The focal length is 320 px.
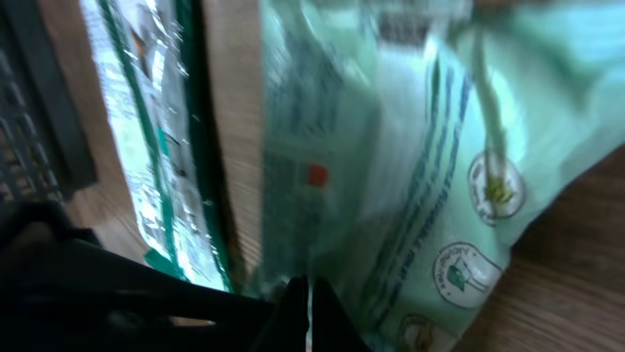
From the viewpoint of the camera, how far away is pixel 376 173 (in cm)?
9.2

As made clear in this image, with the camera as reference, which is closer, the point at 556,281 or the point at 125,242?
the point at 556,281

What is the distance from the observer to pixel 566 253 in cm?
7.2

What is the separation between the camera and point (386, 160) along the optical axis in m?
0.089

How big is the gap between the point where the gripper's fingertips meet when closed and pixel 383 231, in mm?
29

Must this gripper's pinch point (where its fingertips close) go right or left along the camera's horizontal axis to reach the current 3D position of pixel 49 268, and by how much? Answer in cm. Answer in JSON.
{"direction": "left", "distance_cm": 8.0}

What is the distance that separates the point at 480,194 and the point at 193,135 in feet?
0.425

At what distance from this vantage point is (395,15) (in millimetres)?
75

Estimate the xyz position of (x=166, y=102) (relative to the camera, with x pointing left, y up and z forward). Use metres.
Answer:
(0.071, 0.036, 0.156)

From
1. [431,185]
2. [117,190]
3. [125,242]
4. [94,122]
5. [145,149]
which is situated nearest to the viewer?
[431,185]

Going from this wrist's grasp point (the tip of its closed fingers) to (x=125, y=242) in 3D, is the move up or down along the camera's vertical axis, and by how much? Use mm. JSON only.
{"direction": "down", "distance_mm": 63}

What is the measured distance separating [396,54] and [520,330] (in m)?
0.081

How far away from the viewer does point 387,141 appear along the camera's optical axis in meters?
0.087

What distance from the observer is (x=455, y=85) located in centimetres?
6.8

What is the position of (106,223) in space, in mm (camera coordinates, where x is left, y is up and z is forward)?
(339, -80, 526)

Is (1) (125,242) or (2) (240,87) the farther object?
(1) (125,242)

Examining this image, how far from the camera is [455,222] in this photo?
78mm

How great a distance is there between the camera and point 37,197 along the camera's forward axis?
39.8 centimetres

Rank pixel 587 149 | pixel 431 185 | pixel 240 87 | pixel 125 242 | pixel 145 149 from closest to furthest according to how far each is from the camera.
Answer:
pixel 587 149
pixel 431 185
pixel 240 87
pixel 145 149
pixel 125 242

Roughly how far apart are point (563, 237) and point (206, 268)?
179mm

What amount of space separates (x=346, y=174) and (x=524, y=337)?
0.067 metres

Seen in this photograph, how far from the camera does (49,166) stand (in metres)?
0.401

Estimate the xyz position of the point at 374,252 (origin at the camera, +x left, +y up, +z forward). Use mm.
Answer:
(-20, -24, 98)

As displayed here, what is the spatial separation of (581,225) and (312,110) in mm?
74

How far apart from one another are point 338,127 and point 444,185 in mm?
36

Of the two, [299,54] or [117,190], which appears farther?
[117,190]

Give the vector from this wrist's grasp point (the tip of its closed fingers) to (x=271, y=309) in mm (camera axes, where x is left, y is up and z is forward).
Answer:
(13, -11, 13)
